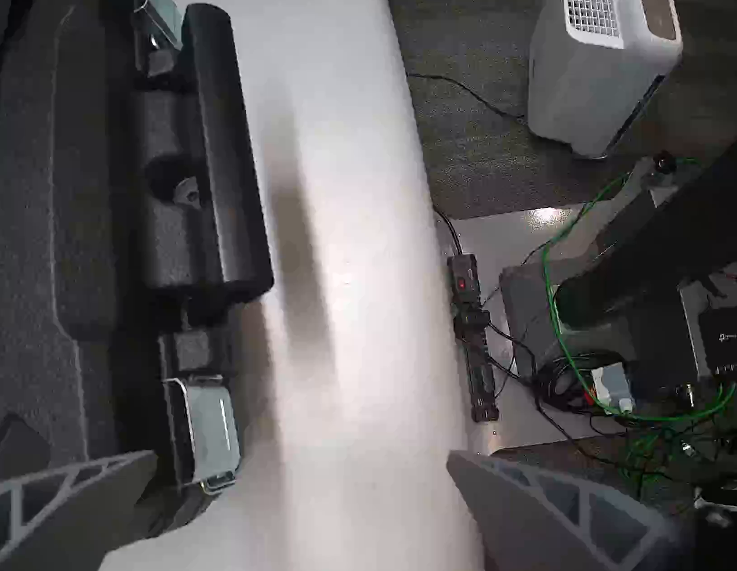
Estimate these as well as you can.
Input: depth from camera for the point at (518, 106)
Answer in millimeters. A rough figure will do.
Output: 1261
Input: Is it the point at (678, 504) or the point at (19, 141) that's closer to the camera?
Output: point at (19, 141)
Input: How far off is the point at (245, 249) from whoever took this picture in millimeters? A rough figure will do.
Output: 132
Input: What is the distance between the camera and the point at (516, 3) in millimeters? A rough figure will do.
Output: 1371
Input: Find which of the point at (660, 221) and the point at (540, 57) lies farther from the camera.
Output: point at (540, 57)
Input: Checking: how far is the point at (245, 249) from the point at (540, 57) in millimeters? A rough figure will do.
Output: 1212
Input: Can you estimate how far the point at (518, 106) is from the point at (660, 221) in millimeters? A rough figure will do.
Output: 820
